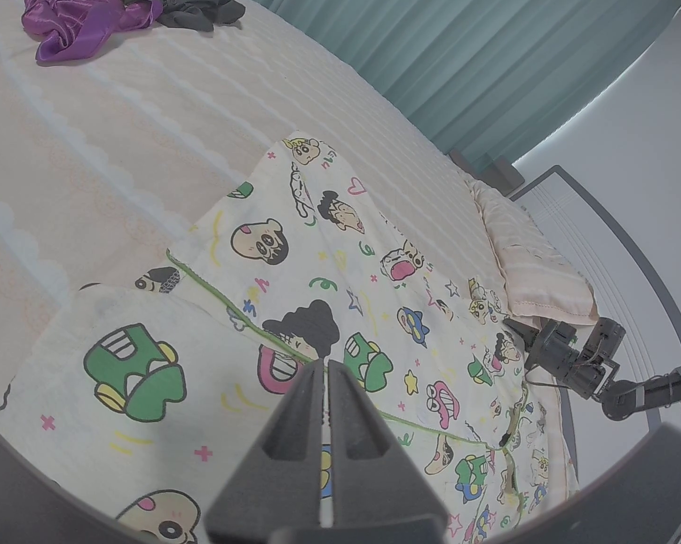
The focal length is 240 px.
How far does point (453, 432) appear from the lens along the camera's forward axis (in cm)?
21.3

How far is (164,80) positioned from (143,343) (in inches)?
10.97

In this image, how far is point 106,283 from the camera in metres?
0.099

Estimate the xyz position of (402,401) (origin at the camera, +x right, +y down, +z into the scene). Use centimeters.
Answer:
(5.2, 10.9, 19.3)

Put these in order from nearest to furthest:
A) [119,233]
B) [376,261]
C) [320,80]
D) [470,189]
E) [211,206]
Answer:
1. [119,233]
2. [211,206]
3. [376,261]
4. [320,80]
5. [470,189]

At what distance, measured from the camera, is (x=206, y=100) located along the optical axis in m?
0.206

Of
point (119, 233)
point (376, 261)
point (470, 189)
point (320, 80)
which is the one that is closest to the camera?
point (119, 233)

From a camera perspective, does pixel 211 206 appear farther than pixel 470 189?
No

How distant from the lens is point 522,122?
1145 millimetres

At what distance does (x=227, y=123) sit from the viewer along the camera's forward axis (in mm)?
212

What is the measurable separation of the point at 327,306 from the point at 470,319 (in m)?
0.252

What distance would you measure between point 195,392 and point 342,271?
0.496 feet

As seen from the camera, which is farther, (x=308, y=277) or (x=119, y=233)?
(x=308, y=277)

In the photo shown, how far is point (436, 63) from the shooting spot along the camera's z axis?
3.264 ft

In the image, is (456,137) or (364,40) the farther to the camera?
(456,137)

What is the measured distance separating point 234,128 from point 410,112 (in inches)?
54.99

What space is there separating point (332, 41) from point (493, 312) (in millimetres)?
1475

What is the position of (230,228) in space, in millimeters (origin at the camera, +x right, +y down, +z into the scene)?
(-80, -31, 165)

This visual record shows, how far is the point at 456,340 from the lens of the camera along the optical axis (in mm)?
287

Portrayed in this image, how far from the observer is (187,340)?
0.111m

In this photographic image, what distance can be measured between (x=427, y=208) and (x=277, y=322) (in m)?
0.409

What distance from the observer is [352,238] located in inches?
9.68

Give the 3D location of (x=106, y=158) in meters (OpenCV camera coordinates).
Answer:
(-0.168, -0.077, 0.117)
